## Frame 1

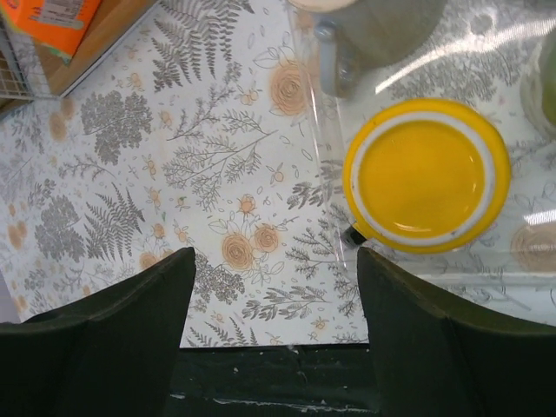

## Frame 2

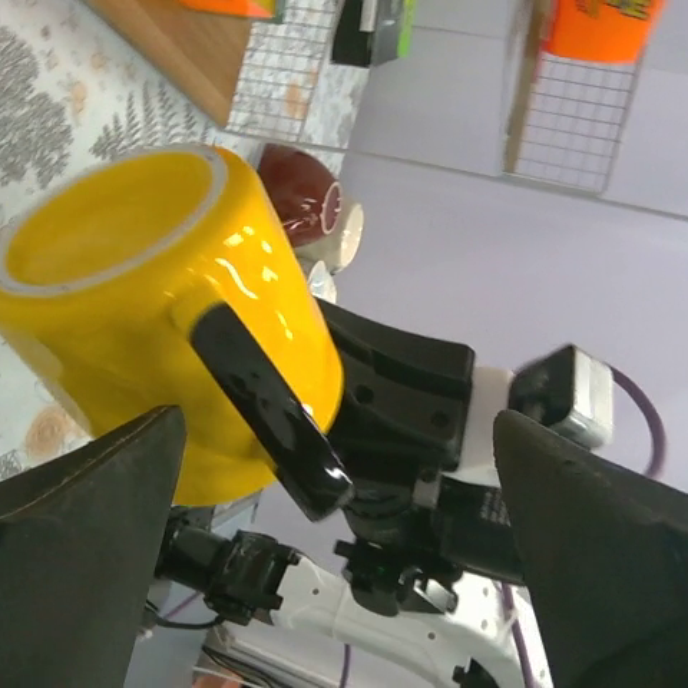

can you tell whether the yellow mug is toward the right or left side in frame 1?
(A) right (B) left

A

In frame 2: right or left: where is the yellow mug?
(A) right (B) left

B

